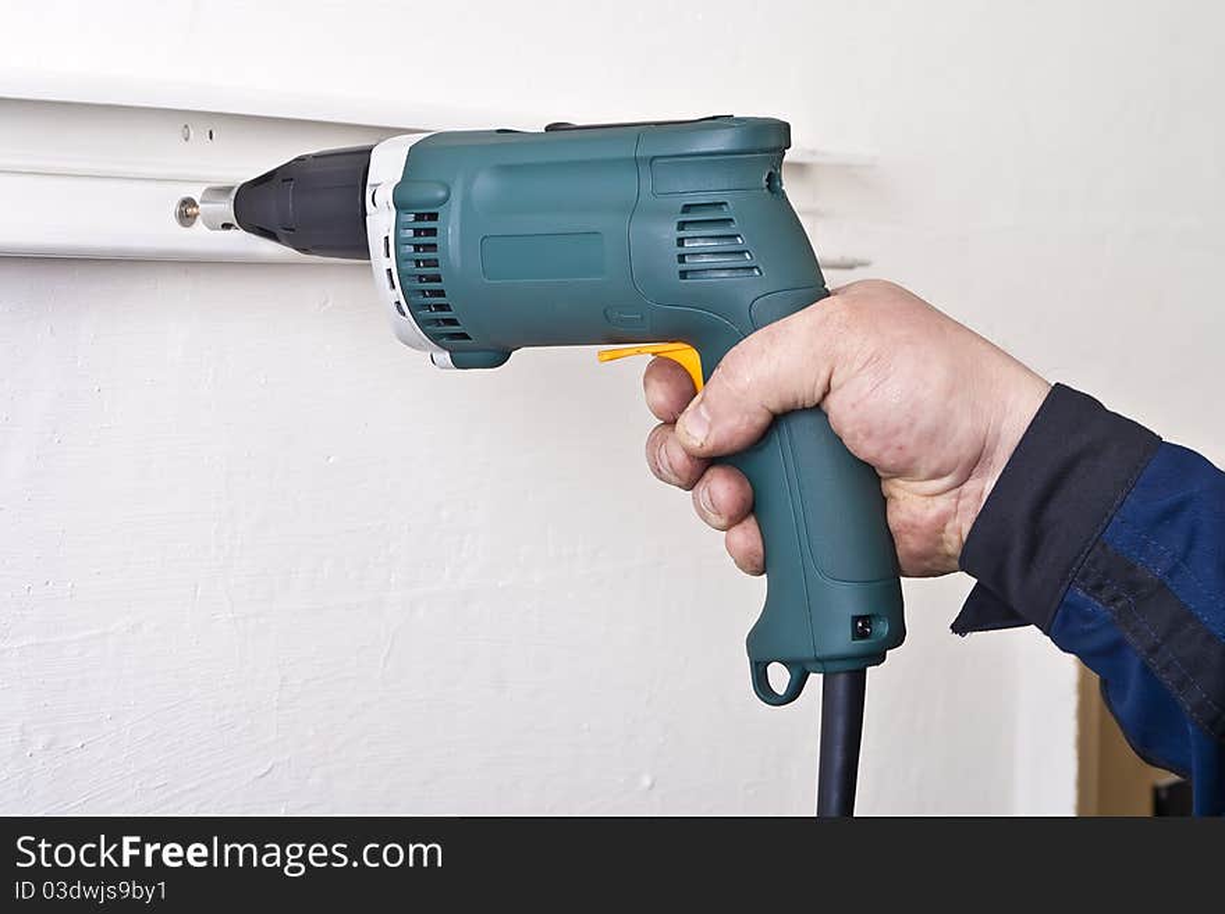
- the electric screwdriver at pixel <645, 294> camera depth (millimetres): 829
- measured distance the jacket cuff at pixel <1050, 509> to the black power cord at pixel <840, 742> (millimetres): 127
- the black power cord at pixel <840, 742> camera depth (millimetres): 840
